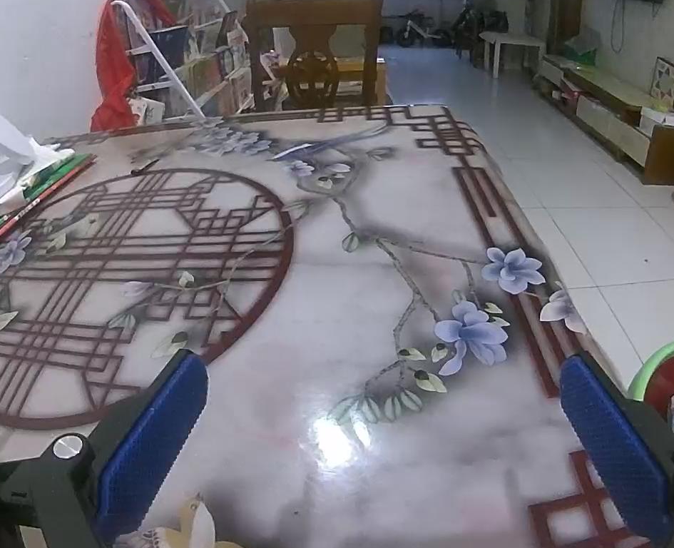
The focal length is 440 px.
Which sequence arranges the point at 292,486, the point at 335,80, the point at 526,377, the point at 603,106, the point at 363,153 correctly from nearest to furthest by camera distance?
the point at 292,486, the point at 526,377, the point at 363,153, the point at 335,80, the point at 603,106

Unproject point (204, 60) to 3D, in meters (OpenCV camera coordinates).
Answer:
(-0.484, -0.734, 1.365)

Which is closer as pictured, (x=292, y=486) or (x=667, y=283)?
(x=292, y=486)

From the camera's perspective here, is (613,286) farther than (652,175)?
No

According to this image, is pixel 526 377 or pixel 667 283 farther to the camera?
pixel 667 283

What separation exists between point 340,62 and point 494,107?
165.0cm

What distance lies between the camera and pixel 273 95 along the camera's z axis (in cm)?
173.5

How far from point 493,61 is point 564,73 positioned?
1266 mm

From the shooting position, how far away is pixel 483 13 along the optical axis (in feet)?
13.81

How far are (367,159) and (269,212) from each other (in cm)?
17.2

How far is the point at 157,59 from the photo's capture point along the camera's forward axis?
1.06 m

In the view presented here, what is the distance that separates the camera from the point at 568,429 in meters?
0.23

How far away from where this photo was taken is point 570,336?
29.3 cm

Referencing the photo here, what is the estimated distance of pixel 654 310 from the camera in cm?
127.8

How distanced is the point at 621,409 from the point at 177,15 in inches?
63.89

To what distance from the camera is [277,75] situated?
6.198 ft

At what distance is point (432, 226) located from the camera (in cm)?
42.9

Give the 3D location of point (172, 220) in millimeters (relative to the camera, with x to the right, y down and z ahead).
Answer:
(-189, -58, 474)

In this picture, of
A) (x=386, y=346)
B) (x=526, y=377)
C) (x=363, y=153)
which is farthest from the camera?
(x=363, y=153)

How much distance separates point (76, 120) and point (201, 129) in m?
0.53

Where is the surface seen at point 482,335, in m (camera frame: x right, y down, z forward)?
(0.105, 0.046, 0.307)

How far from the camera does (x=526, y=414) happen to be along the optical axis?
9.75 inches

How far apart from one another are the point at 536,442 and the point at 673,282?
1.67 metres
